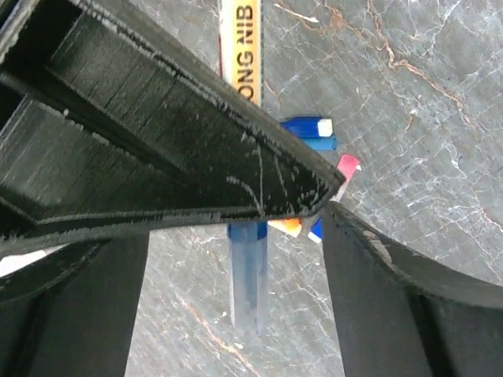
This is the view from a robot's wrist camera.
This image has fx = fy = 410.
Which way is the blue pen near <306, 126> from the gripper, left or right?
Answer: right
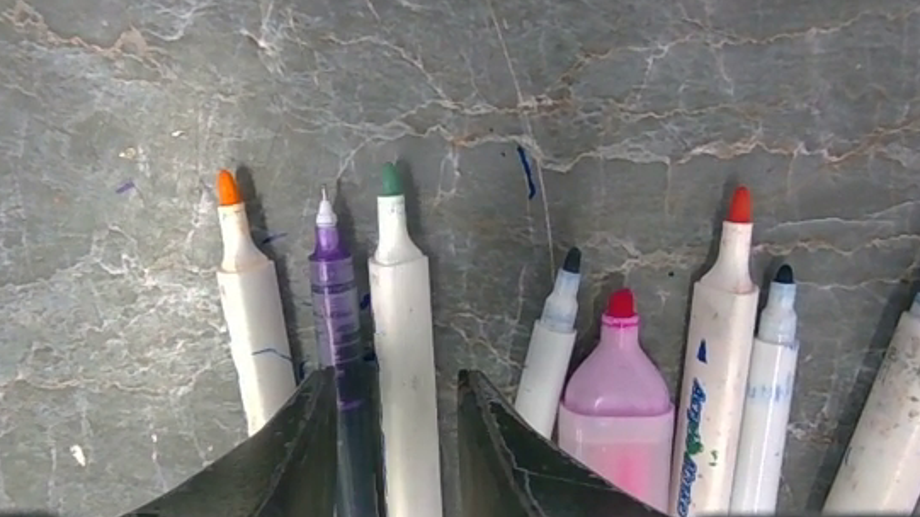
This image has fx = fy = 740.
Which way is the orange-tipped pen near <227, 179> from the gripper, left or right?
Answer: left
